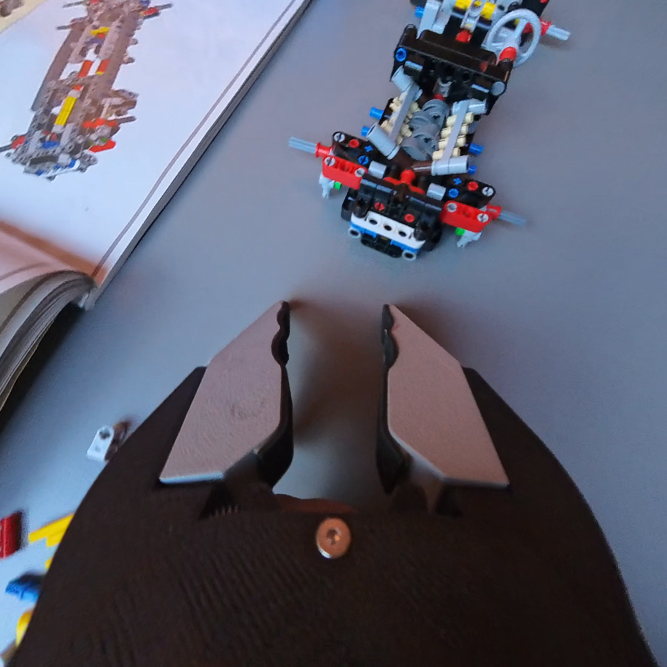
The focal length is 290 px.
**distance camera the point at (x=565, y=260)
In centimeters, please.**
Somewhere near 16.9 centimeters.

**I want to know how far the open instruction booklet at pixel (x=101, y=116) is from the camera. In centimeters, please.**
About 17.3 centimeters.

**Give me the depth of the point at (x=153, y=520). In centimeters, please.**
Roughly 5.6 centimeters from the viewpoint.

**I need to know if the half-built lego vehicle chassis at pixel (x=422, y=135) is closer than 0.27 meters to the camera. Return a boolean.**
True

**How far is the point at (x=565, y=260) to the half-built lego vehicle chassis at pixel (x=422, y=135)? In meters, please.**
Approximately 0.110 meters.

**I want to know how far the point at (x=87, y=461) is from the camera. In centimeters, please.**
Estimated at 13.3 centimeters.

